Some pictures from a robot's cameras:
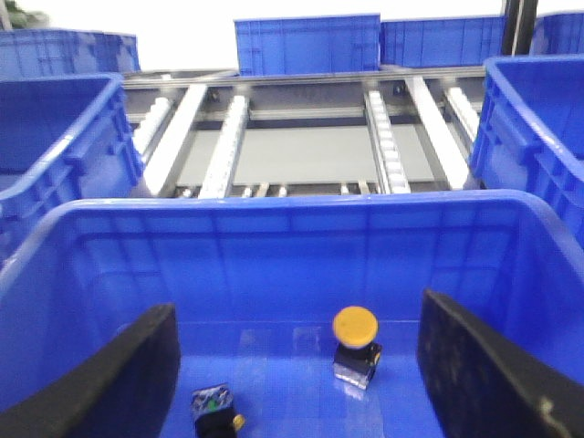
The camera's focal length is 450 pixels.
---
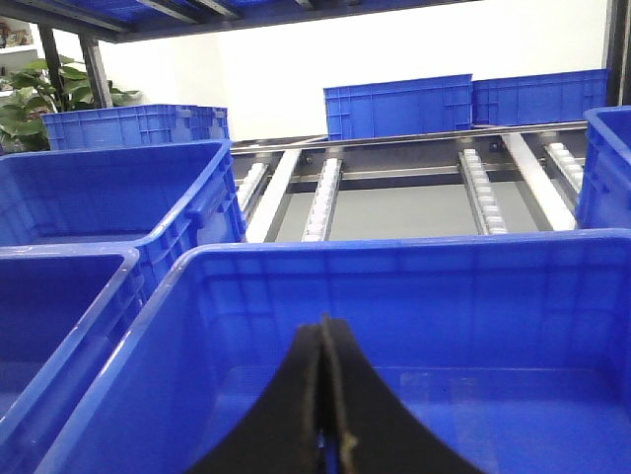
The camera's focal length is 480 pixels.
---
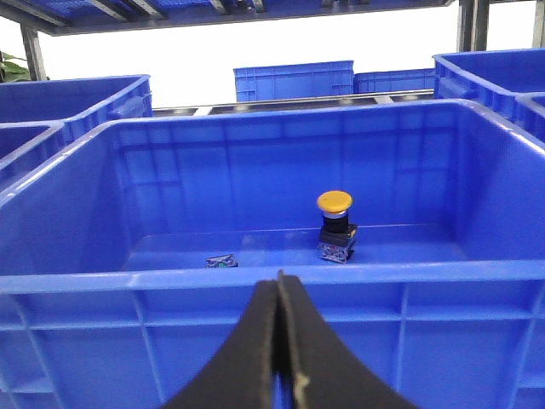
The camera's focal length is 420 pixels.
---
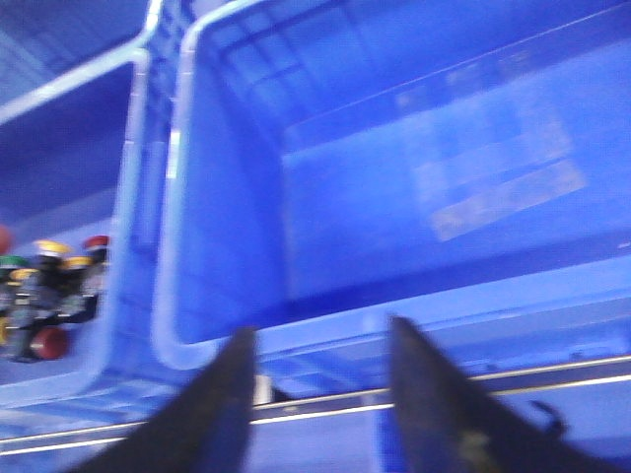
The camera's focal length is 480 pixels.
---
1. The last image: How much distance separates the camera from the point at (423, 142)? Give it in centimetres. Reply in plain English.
The point at (423, 142) has a depth from the camera of 48.3 centimeters.
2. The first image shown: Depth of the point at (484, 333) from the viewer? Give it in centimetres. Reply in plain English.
The image puts the point at (484, 333) at a depth of 9.1 centimeters.
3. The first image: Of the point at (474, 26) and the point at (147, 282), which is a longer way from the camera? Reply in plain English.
Comparing the point at (147, 282) and the point at (474, 26), the more distant object is the point at (474, 26).
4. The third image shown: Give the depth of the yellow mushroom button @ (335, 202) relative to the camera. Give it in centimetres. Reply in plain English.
Along the camera's viewing axis, the yellow mushroom button @ (335, 202) is 45.8 centimeters out.
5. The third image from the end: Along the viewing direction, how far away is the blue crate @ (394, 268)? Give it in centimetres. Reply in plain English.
The blue crate @ (394, 268) sits 46.4 centimeters from the camera.
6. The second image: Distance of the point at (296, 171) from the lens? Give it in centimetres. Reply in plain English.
Along the camera's viewing axis, the point at (296, 171) is 109.2 centimeters out.
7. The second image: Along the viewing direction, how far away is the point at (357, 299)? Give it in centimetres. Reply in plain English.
The depth of the point at (357, 299) is 48.8 centimeters.
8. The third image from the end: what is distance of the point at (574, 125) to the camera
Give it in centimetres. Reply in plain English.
From the lens, the point at (574, 125) is about 105.0 centimeters away.
